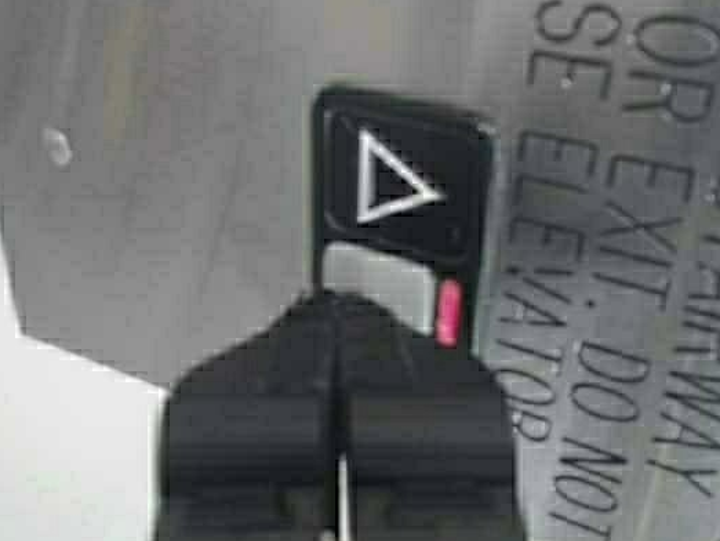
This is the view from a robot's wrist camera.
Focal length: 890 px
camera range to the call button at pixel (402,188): 17 cm.
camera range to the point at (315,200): 18 cm.
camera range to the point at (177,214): 20 cm.
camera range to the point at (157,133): 19 cm.
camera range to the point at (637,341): 16 cm.
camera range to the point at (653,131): 14 cm.
